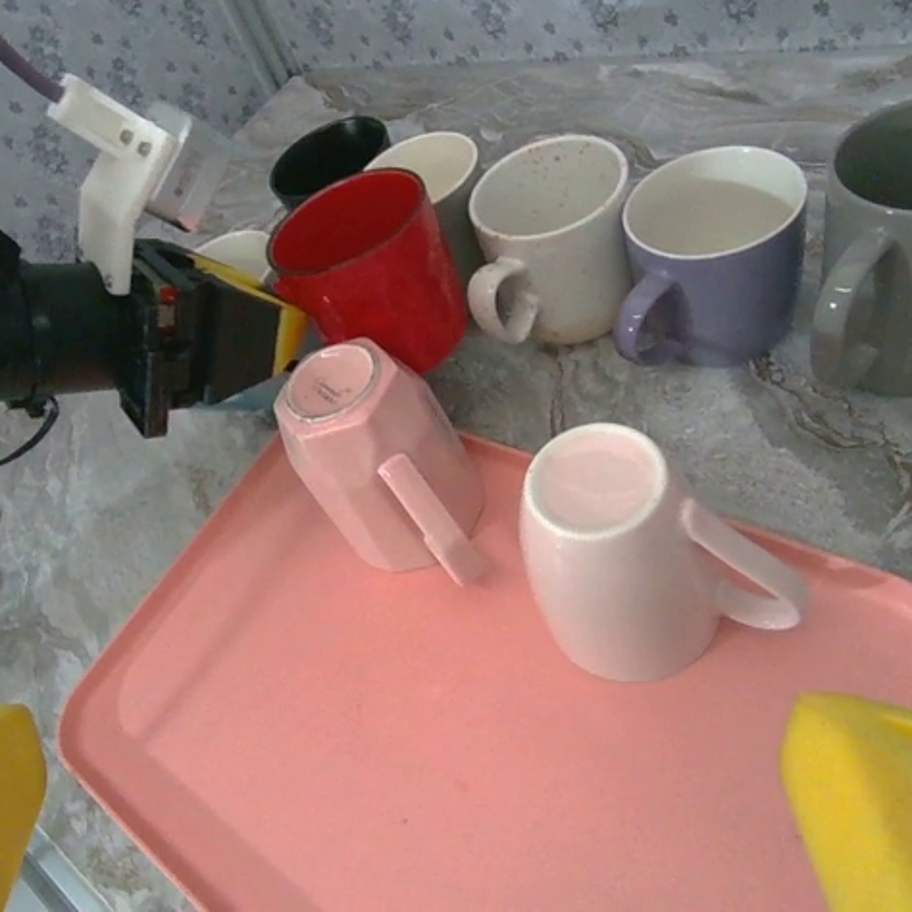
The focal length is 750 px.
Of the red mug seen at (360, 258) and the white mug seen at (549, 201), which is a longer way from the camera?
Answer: The white mug
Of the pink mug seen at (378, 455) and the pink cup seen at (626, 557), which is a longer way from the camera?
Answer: The pink mug
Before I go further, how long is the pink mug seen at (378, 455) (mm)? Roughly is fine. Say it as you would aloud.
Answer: One hundred thirty-one millimetres
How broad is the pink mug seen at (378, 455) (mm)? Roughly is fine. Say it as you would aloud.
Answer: Seventy-five millimetres
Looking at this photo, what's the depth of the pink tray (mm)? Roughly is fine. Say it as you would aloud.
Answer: Three hundred seventy-one millimetres
